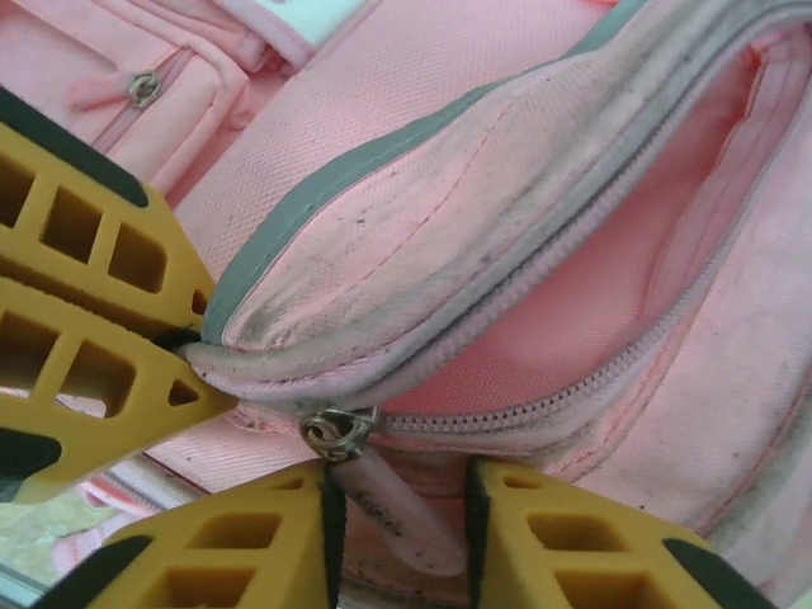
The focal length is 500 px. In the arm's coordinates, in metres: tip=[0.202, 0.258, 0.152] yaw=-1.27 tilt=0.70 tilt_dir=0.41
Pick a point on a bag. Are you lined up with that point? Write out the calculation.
Bag: at (528, 265)
Where the gripper would land, going straight down: (406, 481)
Gap right in the image ≈ 0.021 m
Gap up in the image ≈ 0.035 m
Image right, in the arm's axes = (cos(yaw), sin(yaw)) = (cos(-1.27), sin(-1.27)) = (0.296, -0.955)
Image up, in the arm's axes = (-sin(yaw), cos(yaw)) = (0.955, 0.296)
Move = gap right · image right + gap up · image up = 0.021 · (0.296, -0.955) + 0.035 · (0.955, 0.296) = (0.040, -0.010) m
New position = tip + move = (0.202, 0.258) + (0.040, -0.010) = (0.242, 0.248) m
Distance to move = √(0.040² + (-0.010)²) = 0.041 m
Lined up (within 0.02 m)? 0.041 ≥ 0.02, so no
